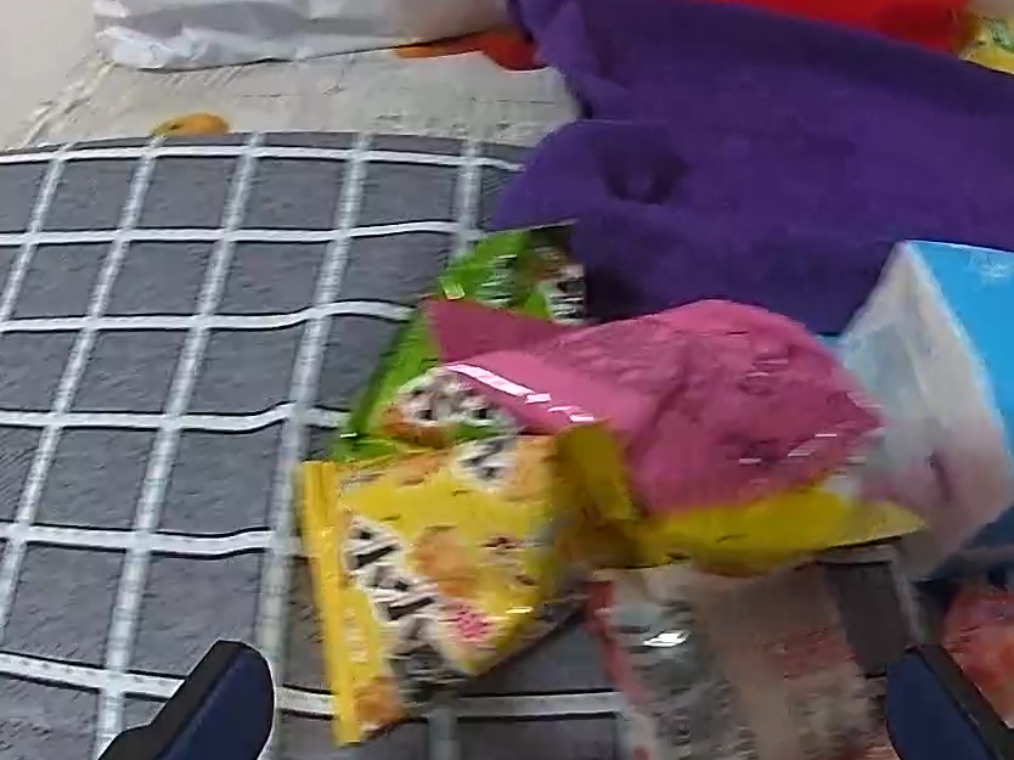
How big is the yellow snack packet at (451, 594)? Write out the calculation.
Physical size: about 4.8 cm
Opposite edges: (429, 452), (466, 682)
Size in pixels = sqrt((466 - 429)^2 + (682 - 452)^2) = 233 px
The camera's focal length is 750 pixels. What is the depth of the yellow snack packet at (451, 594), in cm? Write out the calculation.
Distance = focal length * physical size / size in pixels = 750 * 4.8 / 233 = 15.5 cm
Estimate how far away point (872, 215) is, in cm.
28.8
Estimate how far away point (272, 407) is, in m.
0.199
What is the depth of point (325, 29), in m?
0.324
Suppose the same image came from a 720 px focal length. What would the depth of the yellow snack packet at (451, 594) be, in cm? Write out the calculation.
Distance = focal length * physical size / size in pixels = 720 * 4.8 / 233 = 14.8 cm
